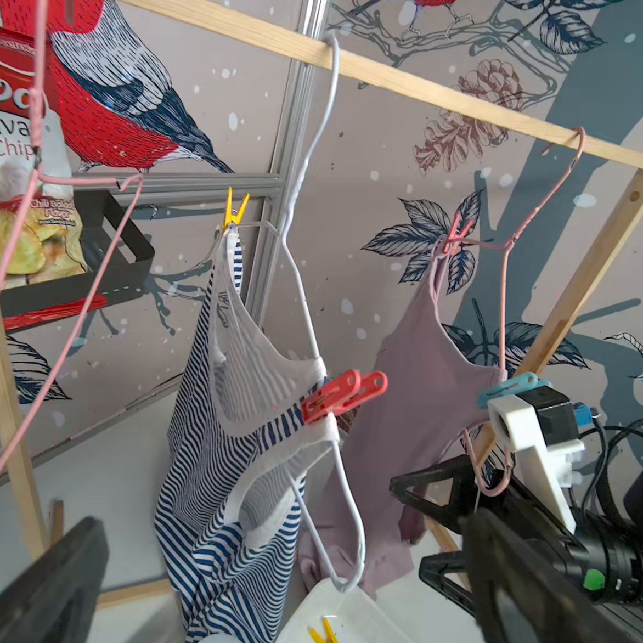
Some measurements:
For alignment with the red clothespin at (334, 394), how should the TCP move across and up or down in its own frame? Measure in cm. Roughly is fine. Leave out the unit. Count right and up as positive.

(4, -7)

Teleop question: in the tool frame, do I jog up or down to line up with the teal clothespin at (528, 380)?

down

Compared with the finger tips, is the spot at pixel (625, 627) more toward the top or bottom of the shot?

bottom

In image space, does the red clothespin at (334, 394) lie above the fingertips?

yes

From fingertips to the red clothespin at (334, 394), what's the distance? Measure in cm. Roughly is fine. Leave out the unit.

17

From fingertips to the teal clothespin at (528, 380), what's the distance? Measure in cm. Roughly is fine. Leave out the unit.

28

